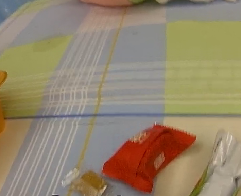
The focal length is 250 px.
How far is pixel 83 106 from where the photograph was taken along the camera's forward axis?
275 mm

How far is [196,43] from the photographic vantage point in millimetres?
309

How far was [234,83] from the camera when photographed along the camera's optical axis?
24.6 centimetres

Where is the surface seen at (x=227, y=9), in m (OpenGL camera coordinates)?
(0.169, 0.144, -0.359)

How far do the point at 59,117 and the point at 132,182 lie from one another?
126mm

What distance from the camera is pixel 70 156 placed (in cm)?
23.0

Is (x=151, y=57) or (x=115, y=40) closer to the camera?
(x=151, y=57)

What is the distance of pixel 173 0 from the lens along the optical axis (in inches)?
16.23

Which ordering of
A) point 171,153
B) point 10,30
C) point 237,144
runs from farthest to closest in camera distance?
point 10,30
point 171,153
point 237,144

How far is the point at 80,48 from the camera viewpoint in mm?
367

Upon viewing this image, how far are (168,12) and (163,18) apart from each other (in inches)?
0.83

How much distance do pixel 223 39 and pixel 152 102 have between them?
0.457 ft

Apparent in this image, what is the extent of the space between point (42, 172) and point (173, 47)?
214 millimetres

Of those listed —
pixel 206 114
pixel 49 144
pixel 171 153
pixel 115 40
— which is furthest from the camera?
pixel 115 40

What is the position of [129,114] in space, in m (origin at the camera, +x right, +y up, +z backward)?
(0.009, -0.016, -0.250)

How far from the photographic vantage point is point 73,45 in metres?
0.38

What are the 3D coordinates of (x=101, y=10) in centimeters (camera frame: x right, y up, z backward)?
(-3.1, 16.2, -45.1)

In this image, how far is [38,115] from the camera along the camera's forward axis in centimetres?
28.4

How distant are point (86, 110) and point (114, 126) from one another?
43mm

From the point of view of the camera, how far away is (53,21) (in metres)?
0.48

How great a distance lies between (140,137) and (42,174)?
0.327 feet

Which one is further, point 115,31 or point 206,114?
point 115,31

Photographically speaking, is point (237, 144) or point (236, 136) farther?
point (236, 136)
